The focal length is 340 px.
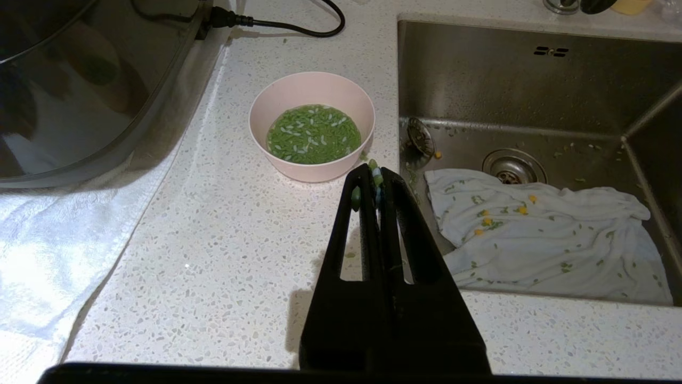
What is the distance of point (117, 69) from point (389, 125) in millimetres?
256

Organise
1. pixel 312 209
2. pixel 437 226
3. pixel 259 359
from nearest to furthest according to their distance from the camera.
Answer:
pixel 259 359 < pixel 312 209 < pixel 437 226

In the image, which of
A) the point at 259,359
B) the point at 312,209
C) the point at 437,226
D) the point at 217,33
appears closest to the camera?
the point at 259,359

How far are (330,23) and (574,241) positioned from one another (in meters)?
0.503

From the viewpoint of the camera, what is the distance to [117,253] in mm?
302

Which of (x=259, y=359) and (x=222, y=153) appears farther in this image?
(x=222, y=153)

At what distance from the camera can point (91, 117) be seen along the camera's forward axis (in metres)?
0.249

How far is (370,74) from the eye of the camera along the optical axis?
1.417 ft

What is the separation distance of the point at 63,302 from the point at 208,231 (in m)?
0.123

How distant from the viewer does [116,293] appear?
287mm

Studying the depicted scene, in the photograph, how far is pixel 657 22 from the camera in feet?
1.716

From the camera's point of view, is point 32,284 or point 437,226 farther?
point 437,226

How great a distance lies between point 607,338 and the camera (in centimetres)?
26.6

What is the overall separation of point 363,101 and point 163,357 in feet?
0.930

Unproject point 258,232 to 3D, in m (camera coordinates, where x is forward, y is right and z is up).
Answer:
(0.317, -0.077, -0.036)

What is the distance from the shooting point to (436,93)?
2.019 feet

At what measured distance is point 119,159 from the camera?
29.1 centimetres

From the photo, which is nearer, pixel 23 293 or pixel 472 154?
pixel 23 293

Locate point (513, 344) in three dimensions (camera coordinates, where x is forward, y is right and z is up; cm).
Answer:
(26.4, 13.2, -11.7)

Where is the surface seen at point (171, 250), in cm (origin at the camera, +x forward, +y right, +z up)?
(30.6, -15.2, -5.2)

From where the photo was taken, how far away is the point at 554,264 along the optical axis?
529mm

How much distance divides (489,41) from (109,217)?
0.552 meters

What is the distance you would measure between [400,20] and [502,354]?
455 mm
